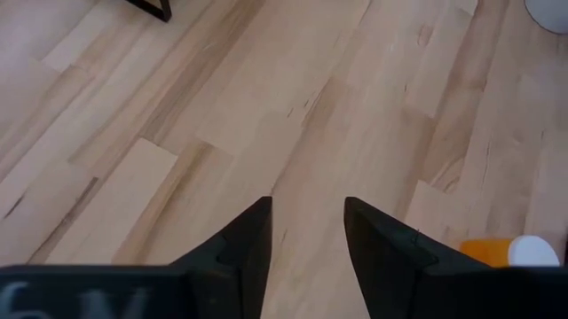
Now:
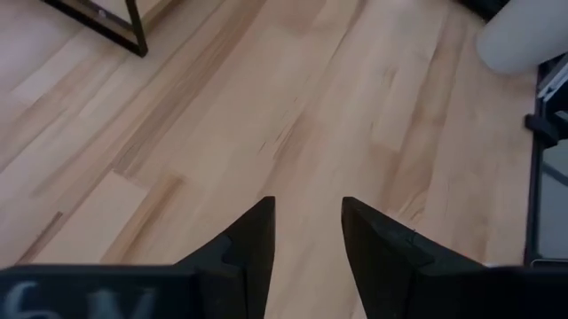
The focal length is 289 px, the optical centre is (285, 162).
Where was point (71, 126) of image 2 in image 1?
[101, 93]
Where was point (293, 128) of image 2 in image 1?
[321, 94]
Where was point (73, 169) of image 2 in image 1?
[105, 136]
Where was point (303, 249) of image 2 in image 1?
[332, 216]
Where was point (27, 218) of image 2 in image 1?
[67, 182]
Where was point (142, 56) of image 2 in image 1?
[166, 21]
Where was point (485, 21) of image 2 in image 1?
out of view
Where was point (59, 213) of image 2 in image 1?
[95, 178]
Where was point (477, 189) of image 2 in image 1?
[520, 157]
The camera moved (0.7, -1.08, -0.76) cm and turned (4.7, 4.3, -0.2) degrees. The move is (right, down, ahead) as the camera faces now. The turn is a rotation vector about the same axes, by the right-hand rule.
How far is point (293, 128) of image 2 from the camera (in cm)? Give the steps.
Same point in image 1: (321, 94)
Lens distortion: small
Corrected for the turn = (321, 94) rotated by (-4.7, -4.3, 0.2) degrees = (299, 119)
Parallax in y = 119 − 128 = -9 px, too small to triangulate
Estimated depth ≈ 33.8 cm
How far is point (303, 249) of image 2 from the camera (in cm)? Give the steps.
Same point in image 1: (332, 216)
Lens distortion: small
Corrected for the turn = (332, 216) rotated by (-4.7, -4.3, 0.2) degrees = (310, 240)
Parallax in y = 240 − 249 = -9 px, too small to triangulate
Estimated depth ≈ 29.4 cm
